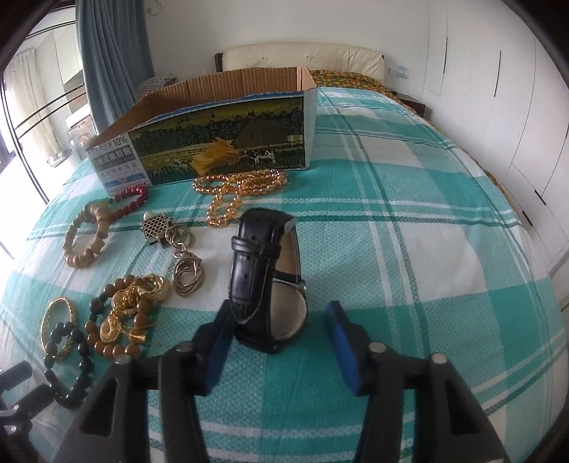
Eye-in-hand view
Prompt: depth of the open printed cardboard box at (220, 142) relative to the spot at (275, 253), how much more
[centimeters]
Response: 11.1

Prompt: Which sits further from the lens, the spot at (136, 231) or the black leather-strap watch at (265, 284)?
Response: spot at (136, 231)

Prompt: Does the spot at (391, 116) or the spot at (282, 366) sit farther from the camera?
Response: spot at (391, 116)

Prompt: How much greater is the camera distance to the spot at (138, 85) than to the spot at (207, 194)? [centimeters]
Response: 128.0

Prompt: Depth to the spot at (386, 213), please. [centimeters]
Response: 17.4

